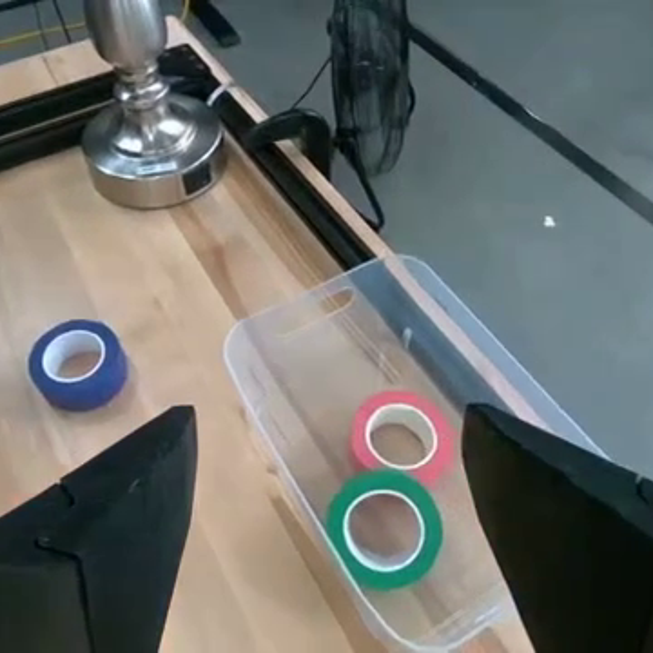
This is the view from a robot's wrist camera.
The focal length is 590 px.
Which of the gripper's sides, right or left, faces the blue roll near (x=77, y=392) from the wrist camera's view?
left
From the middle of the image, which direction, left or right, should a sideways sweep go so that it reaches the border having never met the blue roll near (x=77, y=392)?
right
